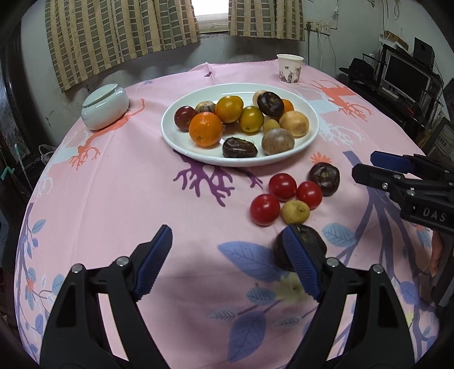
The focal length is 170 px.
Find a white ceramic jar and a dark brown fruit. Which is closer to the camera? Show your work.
White ceramic jar: pixel (106, 104), depth ≈ 30.3 cm
Dark brown fruit: pixel (234, 148), depth ≈ 19.2 cm
Depths: 19.2 < 30.3
Closer to the camera: dark brown fruit
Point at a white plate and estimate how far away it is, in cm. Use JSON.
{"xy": [245, 90], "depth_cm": 33.3}
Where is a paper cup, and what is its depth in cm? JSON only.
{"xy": [290, 64], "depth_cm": 34.3}
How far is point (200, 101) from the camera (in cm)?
31.9
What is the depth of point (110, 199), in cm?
19.6
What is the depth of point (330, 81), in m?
0.415
